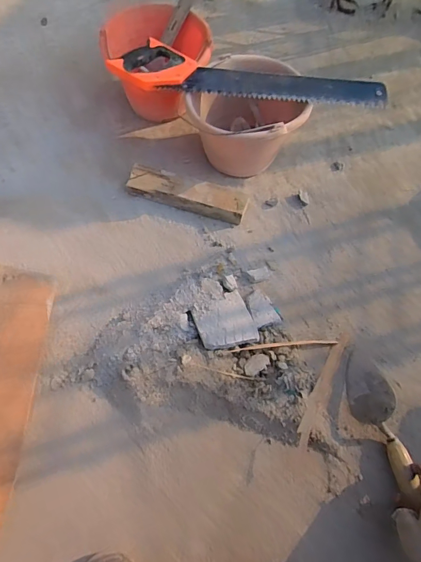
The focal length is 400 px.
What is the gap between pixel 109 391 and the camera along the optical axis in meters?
0.708

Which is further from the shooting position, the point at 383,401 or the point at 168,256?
the point at 168,256

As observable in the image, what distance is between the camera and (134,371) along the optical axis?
2.277 ft

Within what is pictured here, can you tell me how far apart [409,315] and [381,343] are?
97 mm

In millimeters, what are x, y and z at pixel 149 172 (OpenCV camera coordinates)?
(-134, -239, 883)

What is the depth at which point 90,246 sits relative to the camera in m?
0.839

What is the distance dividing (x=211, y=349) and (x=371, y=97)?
2.042 feet

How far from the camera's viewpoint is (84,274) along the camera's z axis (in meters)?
0.814

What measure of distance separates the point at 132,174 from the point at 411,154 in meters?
0.686

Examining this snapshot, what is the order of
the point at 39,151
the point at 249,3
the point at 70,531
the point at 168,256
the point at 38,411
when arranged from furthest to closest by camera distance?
the point at 249,3 → the point at 39,151 → the point at 168,256 → the point at 38,411 → the point at 70,531

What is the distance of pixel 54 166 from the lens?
3.053 feet

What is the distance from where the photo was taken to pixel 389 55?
1.135 m

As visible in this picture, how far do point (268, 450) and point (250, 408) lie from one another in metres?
0.075

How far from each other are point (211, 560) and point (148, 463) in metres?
0.171

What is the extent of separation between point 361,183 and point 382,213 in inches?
3.64

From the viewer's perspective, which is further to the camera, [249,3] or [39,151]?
[249,3]

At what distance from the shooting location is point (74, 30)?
1.163 metres

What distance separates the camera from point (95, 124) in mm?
994

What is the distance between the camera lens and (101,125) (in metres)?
0.991

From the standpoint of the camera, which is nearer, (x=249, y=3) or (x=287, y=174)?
(x=287, y=174)

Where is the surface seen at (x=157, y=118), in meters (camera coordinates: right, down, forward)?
(-0.133, -0.410, 1.008)

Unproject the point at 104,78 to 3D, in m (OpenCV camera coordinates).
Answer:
(-0.284, -0.545, 1.075)

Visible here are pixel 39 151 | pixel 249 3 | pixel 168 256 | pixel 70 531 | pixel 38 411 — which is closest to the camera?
pixel 70 531
